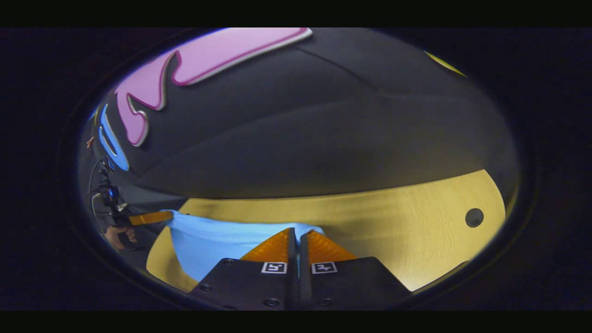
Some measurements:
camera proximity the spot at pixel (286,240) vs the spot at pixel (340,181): The spot at pixel (286,240)
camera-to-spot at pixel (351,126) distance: 6.3 inches
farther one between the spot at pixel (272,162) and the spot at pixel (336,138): The spot at pixel (272,162)
